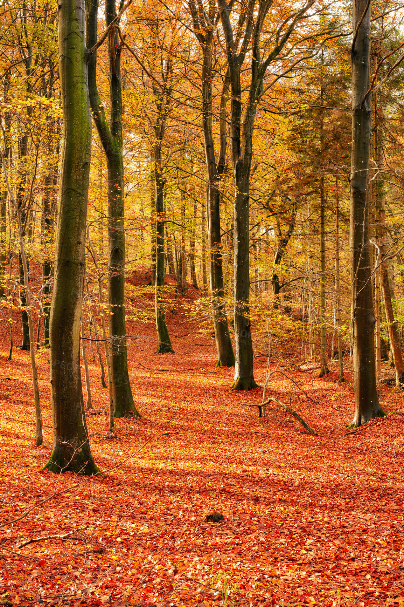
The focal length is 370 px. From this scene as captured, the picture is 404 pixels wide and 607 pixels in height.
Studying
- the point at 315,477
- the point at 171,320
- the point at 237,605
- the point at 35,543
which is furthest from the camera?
the point at 171,320

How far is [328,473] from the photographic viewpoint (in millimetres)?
5926

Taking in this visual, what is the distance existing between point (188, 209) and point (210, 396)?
1508cm

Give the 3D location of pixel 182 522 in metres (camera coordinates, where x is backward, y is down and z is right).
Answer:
(-4.43, 2.59, -0.23)

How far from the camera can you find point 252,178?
50.4ft

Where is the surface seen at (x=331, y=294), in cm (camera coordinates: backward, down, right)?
(-1541, -37, 535)

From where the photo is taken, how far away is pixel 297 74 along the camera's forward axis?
514 inches

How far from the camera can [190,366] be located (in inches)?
613

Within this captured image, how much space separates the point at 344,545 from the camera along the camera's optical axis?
381 cm

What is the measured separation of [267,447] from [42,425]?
4.48 meters

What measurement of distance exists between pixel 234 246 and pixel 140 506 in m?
8.35

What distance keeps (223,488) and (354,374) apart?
418 cm

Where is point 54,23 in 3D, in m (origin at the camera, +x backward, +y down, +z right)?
(-14.25, -10.67, -5.64)

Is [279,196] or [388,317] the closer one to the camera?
[388,317]

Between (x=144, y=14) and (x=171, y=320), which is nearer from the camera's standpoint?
(x=144, y=14)

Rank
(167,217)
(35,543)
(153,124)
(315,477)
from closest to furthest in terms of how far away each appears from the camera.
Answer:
(35,543), (315,477), (153,124), (167,217)

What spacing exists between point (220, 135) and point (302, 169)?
3.84 m

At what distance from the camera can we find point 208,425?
8.80 m

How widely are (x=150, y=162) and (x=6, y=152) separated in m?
8.63

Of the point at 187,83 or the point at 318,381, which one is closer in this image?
the point at 318,381

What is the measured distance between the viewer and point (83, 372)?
44.6 feet

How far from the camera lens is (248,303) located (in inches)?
444

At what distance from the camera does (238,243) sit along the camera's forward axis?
1152 centimetres
